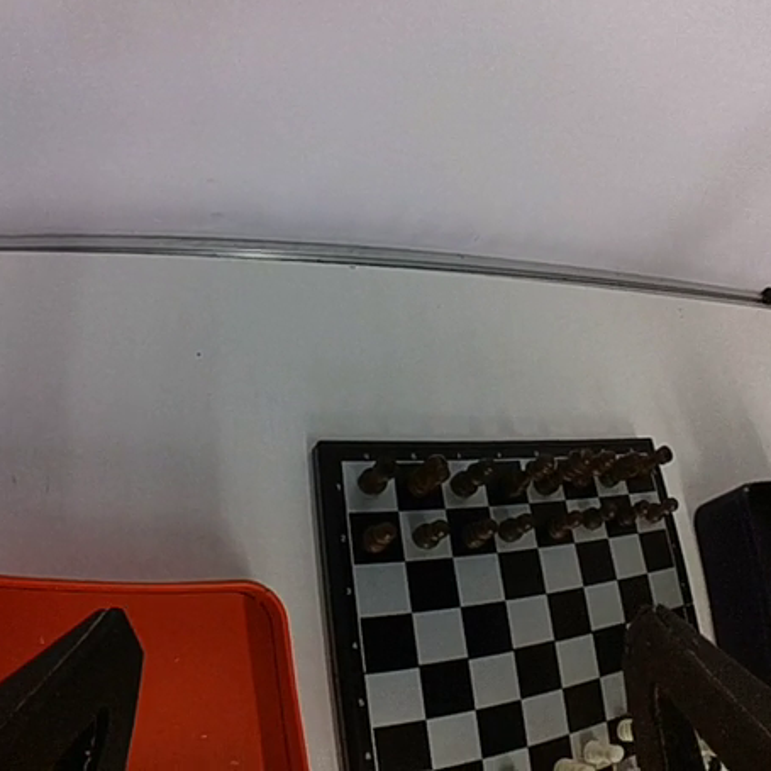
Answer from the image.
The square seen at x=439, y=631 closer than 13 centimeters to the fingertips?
Nope.

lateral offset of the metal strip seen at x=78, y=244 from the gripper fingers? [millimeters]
Something like 232 millimeters to the left.

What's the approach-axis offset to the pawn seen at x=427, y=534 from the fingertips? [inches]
About 7.5 inches, forward only.

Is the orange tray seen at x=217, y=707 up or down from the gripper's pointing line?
It's down.

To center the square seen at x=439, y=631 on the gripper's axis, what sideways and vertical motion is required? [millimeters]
The gripper should go 35 millimeters to the right and 192 millimeters down.

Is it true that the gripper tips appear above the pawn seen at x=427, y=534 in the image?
Nope.

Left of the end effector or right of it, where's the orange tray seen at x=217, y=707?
Should be left.

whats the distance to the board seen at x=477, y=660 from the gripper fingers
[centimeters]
25.8 centimeters.

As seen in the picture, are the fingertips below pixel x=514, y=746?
Nope.

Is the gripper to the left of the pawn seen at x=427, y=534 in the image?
Yep.

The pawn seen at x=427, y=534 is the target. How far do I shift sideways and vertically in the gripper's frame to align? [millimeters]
The in-plane displacement from the gripper axis to the pawn seen at x=427, y=534 amounts to 28 millimeters to the right and 147 millimeters down.

